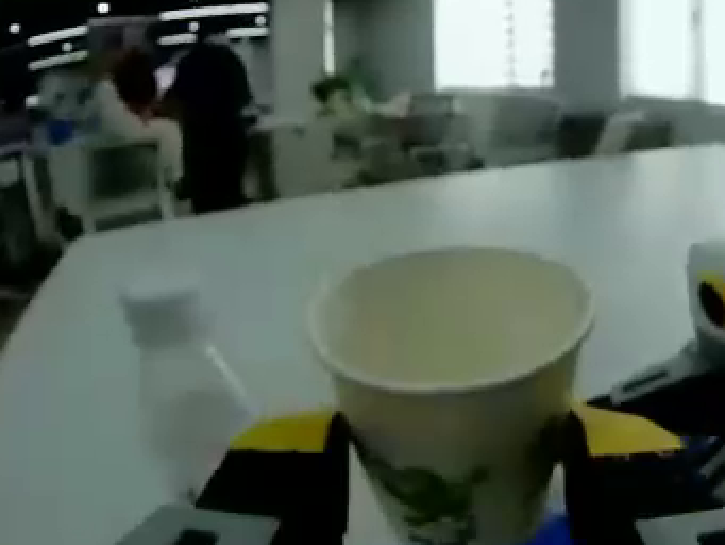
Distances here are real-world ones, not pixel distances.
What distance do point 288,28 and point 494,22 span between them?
2.734 meters

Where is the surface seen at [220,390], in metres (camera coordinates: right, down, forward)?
(-0.052, 0.042, 0.153)

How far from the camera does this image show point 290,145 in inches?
112.66

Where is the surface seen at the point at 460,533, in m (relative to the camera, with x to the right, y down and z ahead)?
(0.022, 0.068, 0.101)

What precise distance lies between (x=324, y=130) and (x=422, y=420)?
303.5 centimetres

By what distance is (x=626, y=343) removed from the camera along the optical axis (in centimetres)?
36.0

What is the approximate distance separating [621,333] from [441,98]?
280.4 centimetres

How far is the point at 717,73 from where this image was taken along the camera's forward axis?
5.571 feet

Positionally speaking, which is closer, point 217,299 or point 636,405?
point 636,405

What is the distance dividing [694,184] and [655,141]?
5.730 ft

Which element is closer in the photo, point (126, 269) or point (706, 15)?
point (126, 269)

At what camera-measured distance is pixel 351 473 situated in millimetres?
274

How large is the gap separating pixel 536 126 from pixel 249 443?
2.572 metres

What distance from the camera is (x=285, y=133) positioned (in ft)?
9.269

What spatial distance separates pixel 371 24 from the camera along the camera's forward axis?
5370mm

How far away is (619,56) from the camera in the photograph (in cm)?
226.1

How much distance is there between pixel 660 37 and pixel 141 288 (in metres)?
2.909

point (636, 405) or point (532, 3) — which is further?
point (532, 3)

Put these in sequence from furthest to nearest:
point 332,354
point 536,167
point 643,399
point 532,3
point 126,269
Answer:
point 532,3 → point 536,167 → point 126,269 → point 643,399 → point 332,354

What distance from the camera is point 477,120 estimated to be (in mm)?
2590

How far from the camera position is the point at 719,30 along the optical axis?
158.4cm

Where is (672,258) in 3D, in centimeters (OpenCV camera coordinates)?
(41.4, -0.9, 50.6)

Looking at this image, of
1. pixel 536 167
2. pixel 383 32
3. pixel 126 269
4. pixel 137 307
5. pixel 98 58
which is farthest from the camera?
pixel 383 32
